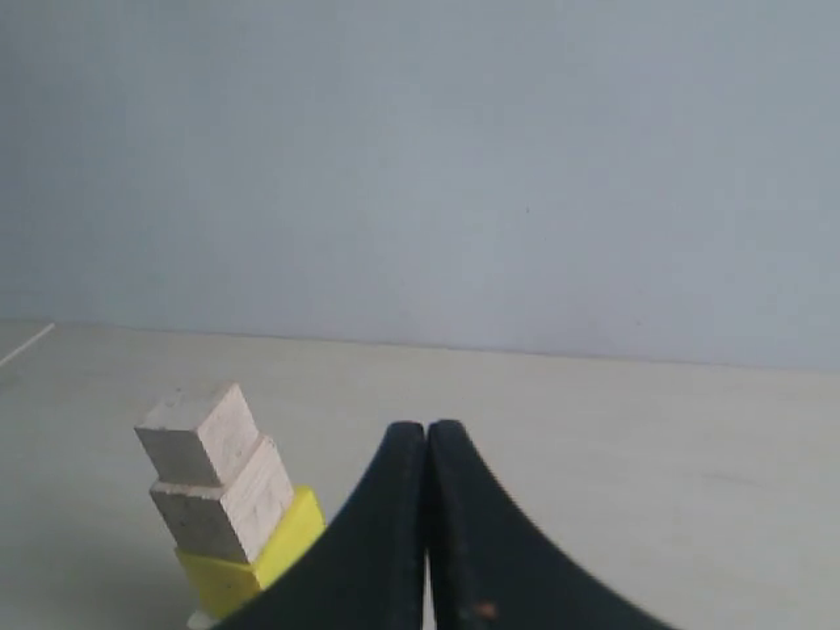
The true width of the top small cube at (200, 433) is 5.4 cm.
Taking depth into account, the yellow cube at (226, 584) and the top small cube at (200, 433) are 11.9 cm apart.
